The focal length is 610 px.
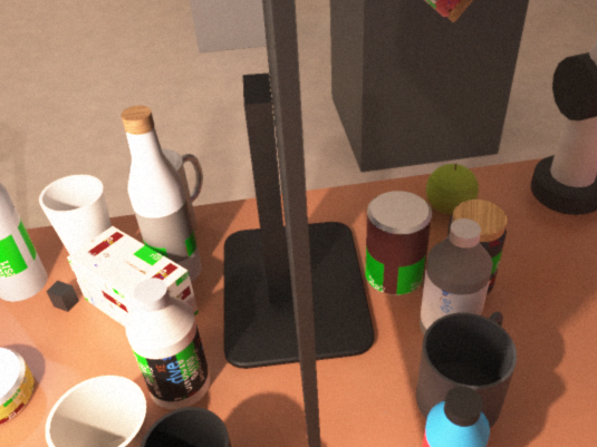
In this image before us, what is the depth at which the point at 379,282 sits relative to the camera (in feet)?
2.396

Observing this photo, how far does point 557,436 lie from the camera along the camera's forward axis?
0.590 metres

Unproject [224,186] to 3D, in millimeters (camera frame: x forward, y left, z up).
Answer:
(2181, 258, 129)

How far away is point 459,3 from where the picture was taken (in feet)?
3.383

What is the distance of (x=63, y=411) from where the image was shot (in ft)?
1.836

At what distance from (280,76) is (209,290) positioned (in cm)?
56.6

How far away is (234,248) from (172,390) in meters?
0.233

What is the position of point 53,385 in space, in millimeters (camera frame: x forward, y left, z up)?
(675, 263, -174)

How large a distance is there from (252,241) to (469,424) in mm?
408

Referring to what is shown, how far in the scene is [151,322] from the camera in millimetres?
570

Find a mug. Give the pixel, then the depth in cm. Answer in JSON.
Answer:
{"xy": [466, 361], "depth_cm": 65.2}

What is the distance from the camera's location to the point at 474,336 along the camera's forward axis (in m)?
0.621

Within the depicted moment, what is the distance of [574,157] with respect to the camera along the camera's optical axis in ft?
2.607

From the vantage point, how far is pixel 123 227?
33.88 inches
